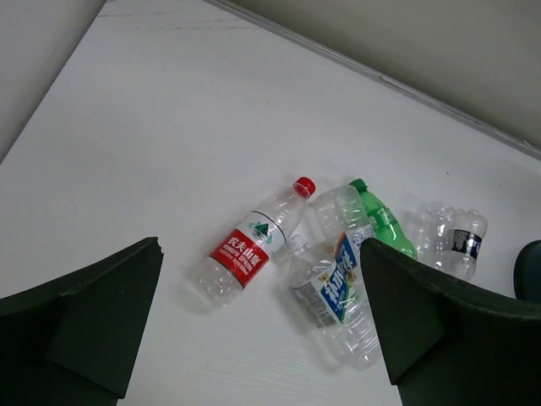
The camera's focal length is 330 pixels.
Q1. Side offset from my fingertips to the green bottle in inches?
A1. right: 7.2

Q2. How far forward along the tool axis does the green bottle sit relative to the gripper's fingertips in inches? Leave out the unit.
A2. 8.2

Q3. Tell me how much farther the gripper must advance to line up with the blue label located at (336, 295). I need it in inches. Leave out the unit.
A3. 4.1

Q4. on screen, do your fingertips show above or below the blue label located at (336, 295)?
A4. above

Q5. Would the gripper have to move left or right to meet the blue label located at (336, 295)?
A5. right

